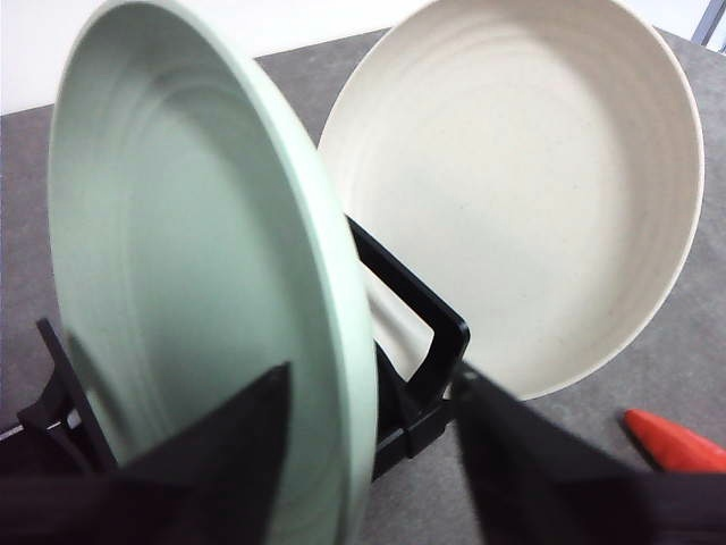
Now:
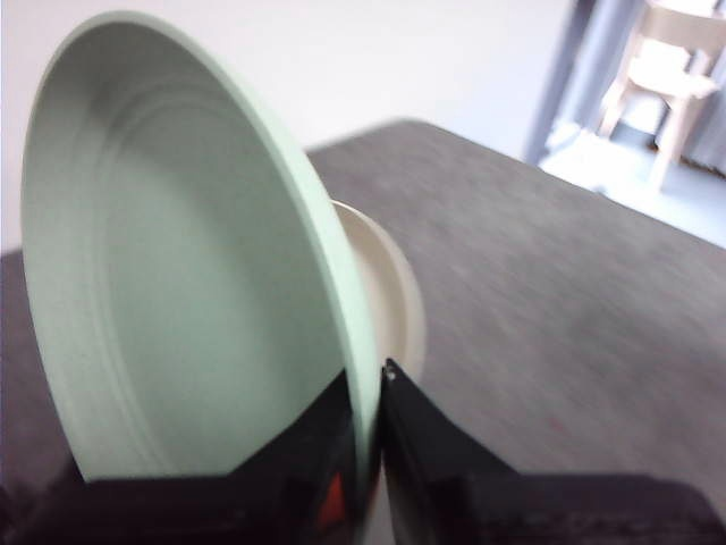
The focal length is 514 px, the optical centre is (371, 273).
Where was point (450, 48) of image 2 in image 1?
out of view
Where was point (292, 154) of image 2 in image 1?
moved
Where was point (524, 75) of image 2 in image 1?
out of view
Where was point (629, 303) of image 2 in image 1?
out of view
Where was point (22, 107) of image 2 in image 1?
out of view
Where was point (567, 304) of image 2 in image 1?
out of view
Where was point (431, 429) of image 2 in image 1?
on the gripper
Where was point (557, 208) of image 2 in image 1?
out of view
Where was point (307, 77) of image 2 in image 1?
out of view
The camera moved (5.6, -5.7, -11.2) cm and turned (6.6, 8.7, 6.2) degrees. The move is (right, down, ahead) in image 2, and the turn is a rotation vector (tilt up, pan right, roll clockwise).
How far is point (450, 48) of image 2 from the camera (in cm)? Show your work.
In image 1: out of view, so can't triangulate
Depth by eye ≈ 101.0 cm
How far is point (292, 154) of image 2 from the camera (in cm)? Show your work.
In image 1: it moved, so can't triangulate
Depth by eye ≈ 10.3 cm
